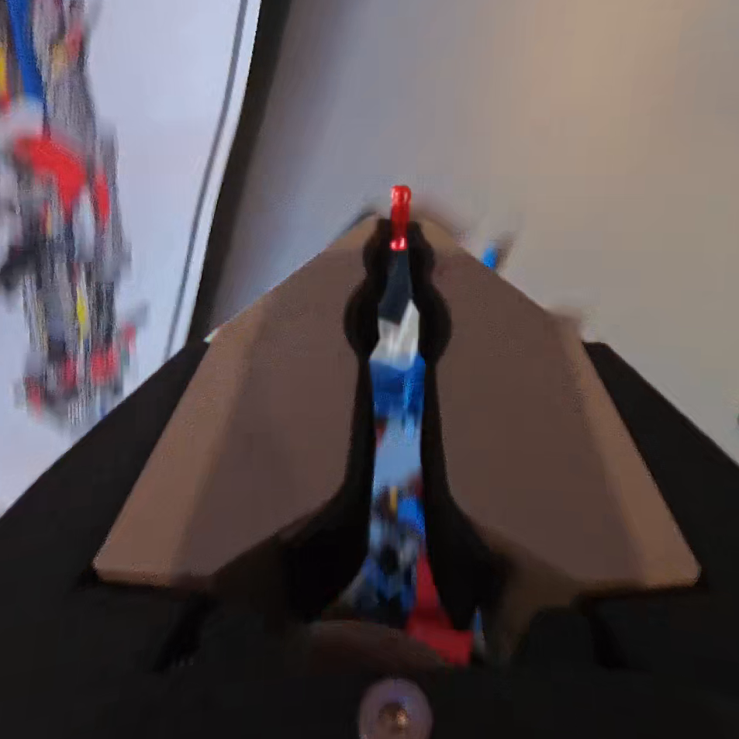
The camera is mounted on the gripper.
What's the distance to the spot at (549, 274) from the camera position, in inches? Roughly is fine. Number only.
8
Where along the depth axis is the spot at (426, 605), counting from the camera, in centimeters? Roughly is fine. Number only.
25
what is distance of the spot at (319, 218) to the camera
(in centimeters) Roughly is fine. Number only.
22
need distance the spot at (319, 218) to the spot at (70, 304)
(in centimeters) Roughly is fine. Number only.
10
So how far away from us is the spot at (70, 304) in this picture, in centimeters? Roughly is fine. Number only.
23
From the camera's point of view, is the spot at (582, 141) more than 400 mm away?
nope
